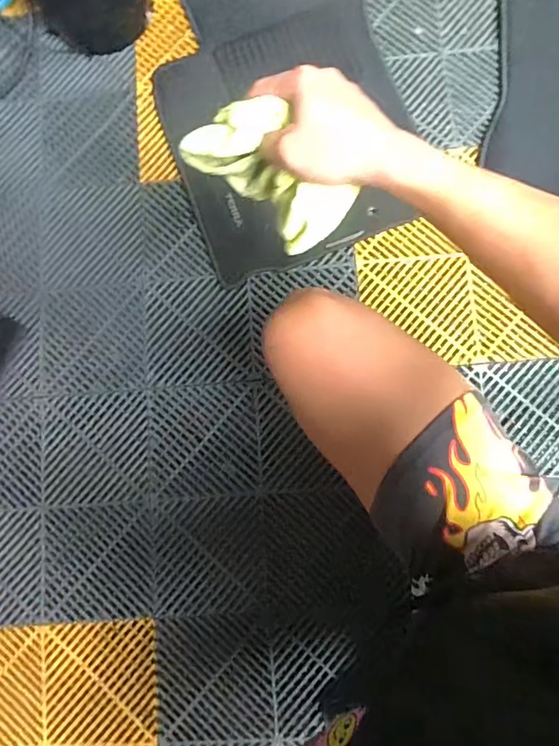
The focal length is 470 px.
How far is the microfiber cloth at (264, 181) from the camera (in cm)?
42.7
